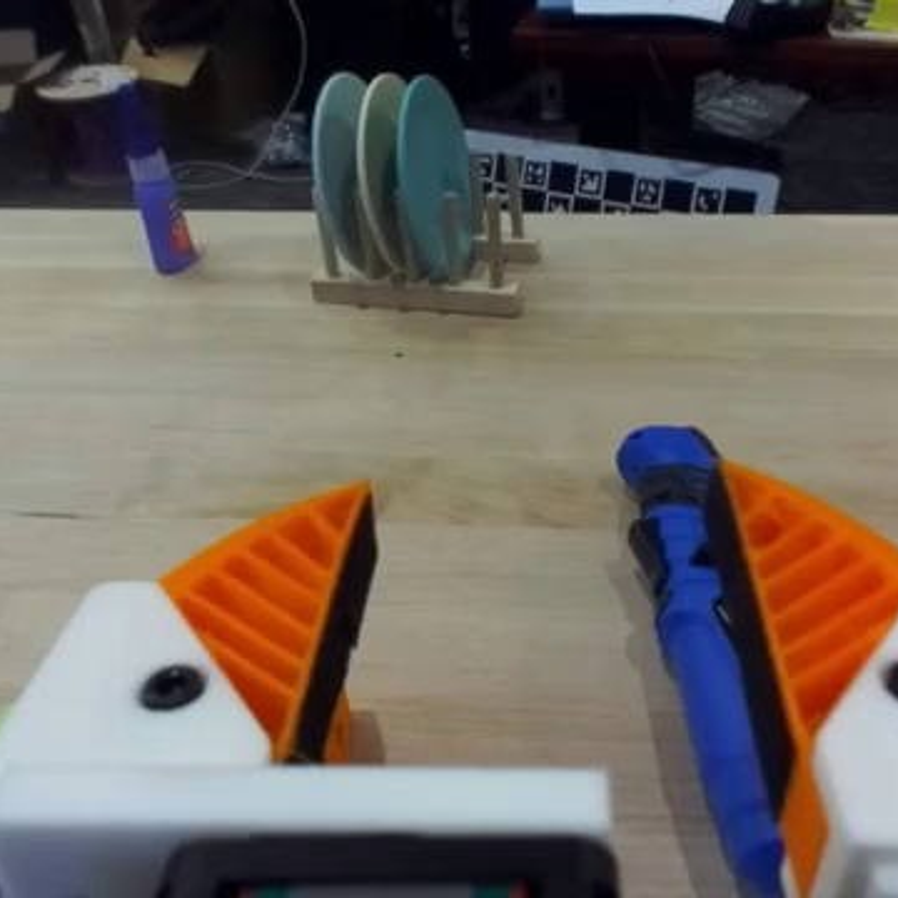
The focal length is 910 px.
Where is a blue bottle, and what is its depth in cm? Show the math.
Pixel: (155, 200)
Edges: (122, 85), (179, 271)
Span in pixels = √((179 - 122)² + (271 - 85)²) = 195 px
Physical span ≈ 11.5 cm
Depth = focal length × physical span / span in pixels = 910 × 11.5 / 195 = 53.7 cm
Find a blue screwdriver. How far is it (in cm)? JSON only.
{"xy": [667, 457], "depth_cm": 38.5}
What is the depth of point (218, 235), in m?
0.63
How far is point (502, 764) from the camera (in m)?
0.32
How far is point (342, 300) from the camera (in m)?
0.55
